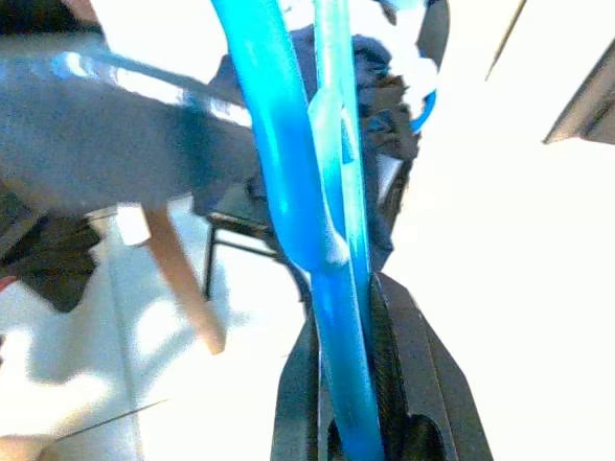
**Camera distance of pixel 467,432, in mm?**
About 67 mm from the camera.

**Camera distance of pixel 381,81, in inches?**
Roughly 17.6 in.

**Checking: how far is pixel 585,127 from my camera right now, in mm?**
It's about 1194 mm away.

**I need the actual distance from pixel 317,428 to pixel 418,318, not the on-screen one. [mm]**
They're about 28 mm apart.

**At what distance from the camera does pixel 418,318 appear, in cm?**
Roughly 8.2 cm.

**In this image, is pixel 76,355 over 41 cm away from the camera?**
yes

